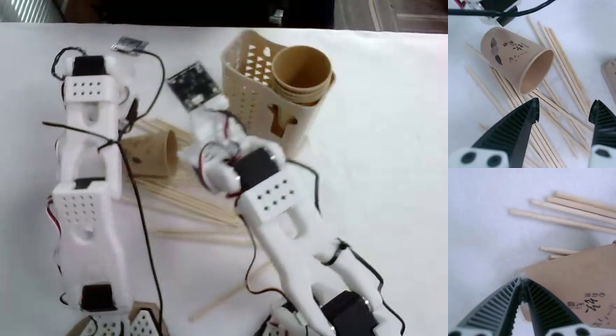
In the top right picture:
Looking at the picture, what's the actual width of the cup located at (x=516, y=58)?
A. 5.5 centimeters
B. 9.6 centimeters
A.
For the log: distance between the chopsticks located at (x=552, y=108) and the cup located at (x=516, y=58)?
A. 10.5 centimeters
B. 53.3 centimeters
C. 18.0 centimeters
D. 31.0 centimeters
A.
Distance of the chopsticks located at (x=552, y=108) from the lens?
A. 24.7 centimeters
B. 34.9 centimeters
A.
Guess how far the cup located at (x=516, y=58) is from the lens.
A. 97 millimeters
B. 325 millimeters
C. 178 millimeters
C.
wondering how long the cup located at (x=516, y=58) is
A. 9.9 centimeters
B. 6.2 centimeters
A.
